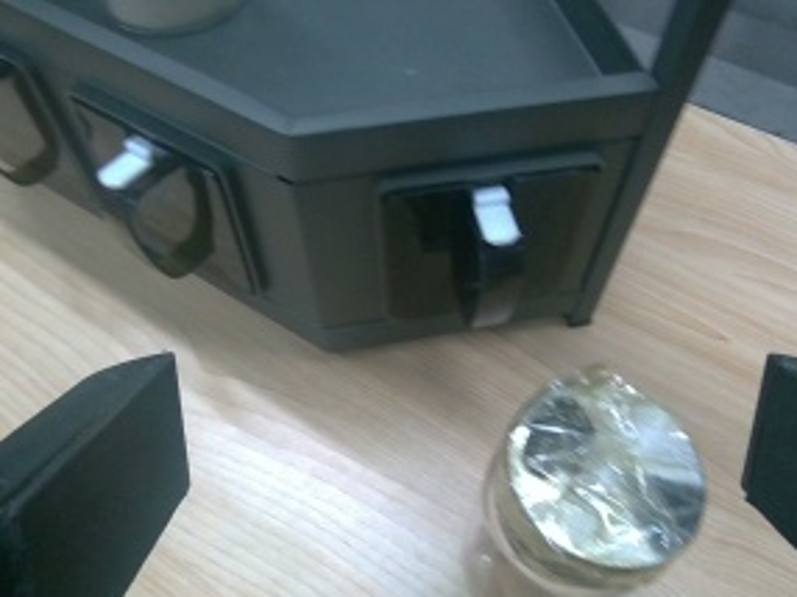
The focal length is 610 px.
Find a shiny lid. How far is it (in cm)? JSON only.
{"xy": [594, 495], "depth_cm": 14.4}
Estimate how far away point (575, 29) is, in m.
0.231
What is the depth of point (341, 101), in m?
0.204
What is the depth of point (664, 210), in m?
0.335
